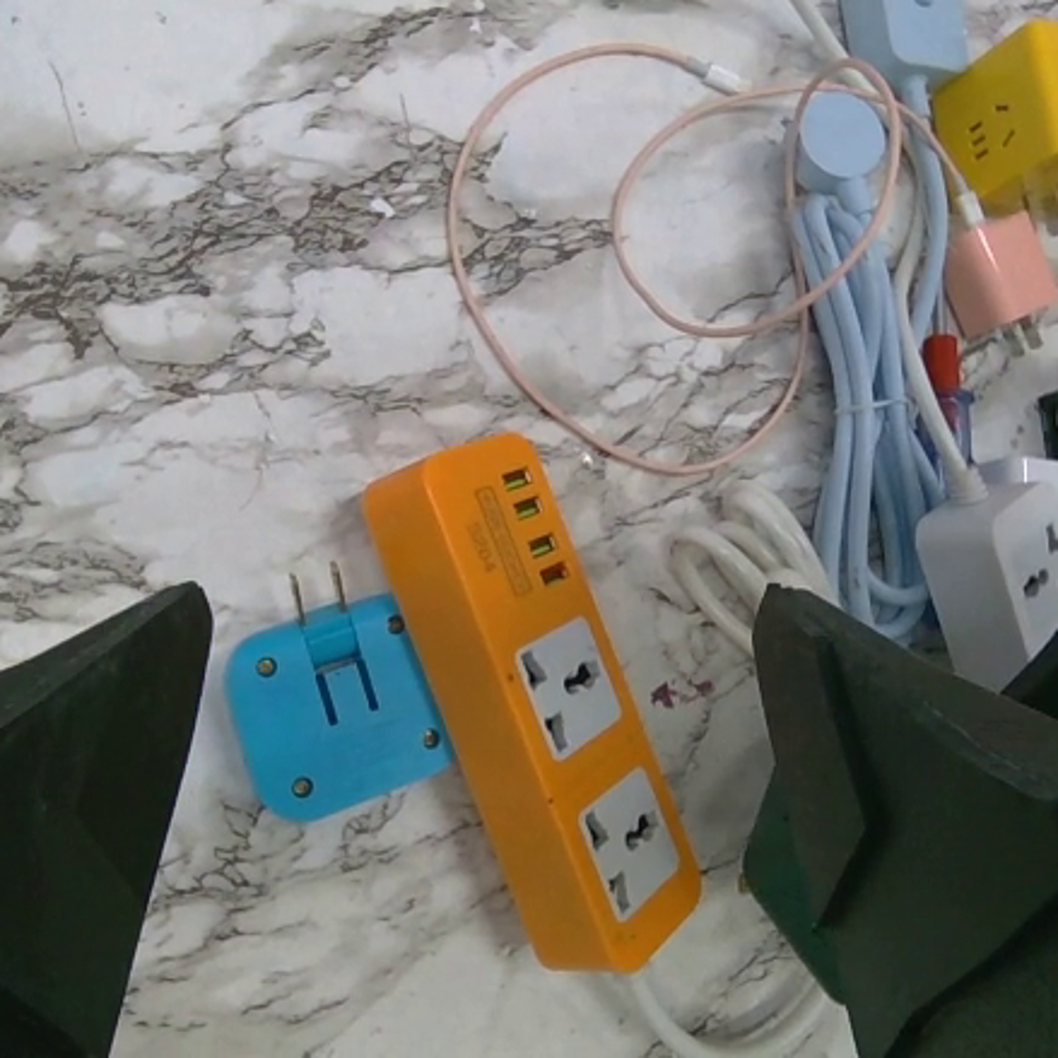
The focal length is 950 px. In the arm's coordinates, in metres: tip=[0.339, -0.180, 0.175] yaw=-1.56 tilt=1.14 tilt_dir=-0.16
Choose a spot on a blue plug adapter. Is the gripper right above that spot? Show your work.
Blue plug adapter: pixel (338, 726)
Spot straight below the gripper: (336, 661)
Gap right in the image ≈ 0.001 m
Gap up in the image ≈ -0.019 m
Image right, in the arm's axes = (cos(yaw), sin(yaw)) = (cos(-1.56), sin(-1.56)) = (0.011, -1.000)
Image up, in the arm's axes = (-sin(yaw), cos(yaw)) = (1.000, 0.011)
Move = gap right × image right + gap up × image up = 0.001 × (0.011, -1.000) + (-0.019) × (1.000, 0.011) = (-0.019, -0.001) m
Target = tip + move = (0.339, -0.180) + (-0.019, -0.001) = (0.320, -0.181) m
Distance to move = √((-0.019)² + (-0.001)²) = 0.019 m
Lined up (within 0.02 m)? 0.019 < 0.02, so yes
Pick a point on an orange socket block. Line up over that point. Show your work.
Orange socket block: pixel (483, 565)
Spot straight below the gripper: (336, 661)
Gap right in the image ≈ 0.036 m
Gap up in the image ≈ 0.027 m
Image right, in the arm's axes = (cos(yaw), sin(yaw)) = (cos(-1.56), sin(-1.56)) = (0.011, -1.000)
Image up, in the arm's axes = (-sin(yaw), cos(yaw)) = (1.000, 0.011)
Move = gap right × image right + gap up × image up = 0.036 × (0.011, -1.000) + 0.027 × (1.000, 0.011) = (0.027, -0.036) m
Target = tip + move = (0.339, -0.180) + (0.027, -0.036) = (0.366, -0.216) m
Distance to move = √(0.027² + (-0.036)²) = 0.045 m
Lined up before the move (within 0.02 m)? 0.045 ≥ 0.02, so no
